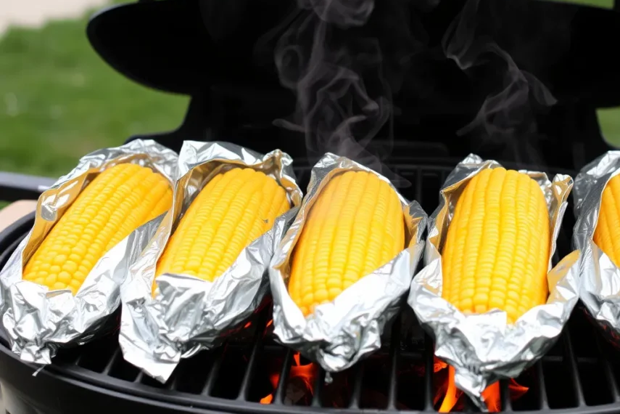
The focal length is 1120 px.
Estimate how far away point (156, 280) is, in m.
0.65
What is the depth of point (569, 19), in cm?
84.0
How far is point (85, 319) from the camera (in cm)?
64.6
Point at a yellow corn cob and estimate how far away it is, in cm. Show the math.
Location: (498, 245)
Opposite edges: (489, 309), (507, 171)
Size in pixels = √((507 - 489)² + (309 - 171)²) = 139 px
Physical size ≈ 8.5 cm
Depth = focal length · physical size / size in pixels = 1120 · 8.5 / 139 = 68.5 cm
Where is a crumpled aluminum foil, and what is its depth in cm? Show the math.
Location: (194, 297)
Opposite edges: (148, 373), (254, 152)
Size in pixels = √((254 - 148)² + (373 - 152)²) = 245 px
Physical size ≈ 14.2 cm
Depth = focal length · physical size / size in pixels = 1120 · 14.2 / 245 = 64.9 cm
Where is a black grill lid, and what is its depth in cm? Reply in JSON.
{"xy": [404, 66], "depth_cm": 86.1}
